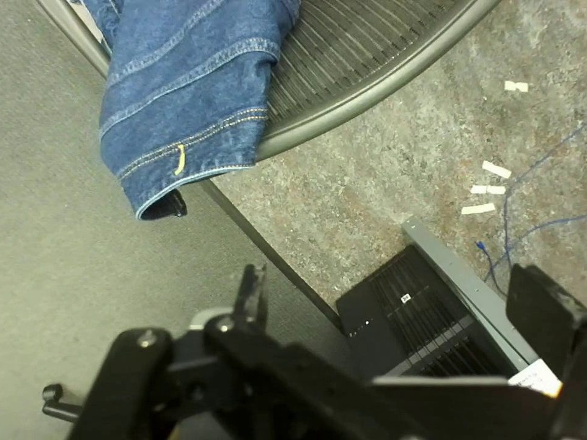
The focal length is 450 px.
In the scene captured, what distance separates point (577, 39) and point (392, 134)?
0.594m

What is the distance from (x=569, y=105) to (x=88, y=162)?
1.449 metres

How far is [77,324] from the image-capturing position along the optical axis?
4.762 feet

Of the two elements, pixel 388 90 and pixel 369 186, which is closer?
pixel 388 90

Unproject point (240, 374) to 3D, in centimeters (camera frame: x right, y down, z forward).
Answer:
(-1.2, 3.5, 10.1)

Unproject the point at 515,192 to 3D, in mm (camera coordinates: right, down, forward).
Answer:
(727, -89, 1462)

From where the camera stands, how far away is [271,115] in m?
0.411

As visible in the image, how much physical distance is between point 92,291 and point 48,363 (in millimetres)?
312

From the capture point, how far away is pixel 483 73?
4.324ft

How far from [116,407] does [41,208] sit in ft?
4.664

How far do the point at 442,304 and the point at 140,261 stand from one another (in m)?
0.903

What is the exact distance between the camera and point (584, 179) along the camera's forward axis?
1468mm

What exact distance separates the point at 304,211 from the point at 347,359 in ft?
1.893

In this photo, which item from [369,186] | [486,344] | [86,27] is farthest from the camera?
[369,186]

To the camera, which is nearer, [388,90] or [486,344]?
[388,90]

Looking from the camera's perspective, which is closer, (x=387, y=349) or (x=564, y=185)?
(x=387, y=349)

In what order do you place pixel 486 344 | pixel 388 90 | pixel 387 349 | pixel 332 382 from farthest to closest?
pixel 387 349 → pixel 486 344 → pixel 388 90 → pixel 332 382

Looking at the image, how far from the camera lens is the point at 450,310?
1151 mm

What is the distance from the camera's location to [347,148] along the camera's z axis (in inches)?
53.82

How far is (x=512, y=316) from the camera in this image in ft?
0.504

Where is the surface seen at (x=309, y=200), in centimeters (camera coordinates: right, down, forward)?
(5.1, -6.1, 140.9)

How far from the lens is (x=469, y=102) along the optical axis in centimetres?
134.6

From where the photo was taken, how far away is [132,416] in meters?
0.085
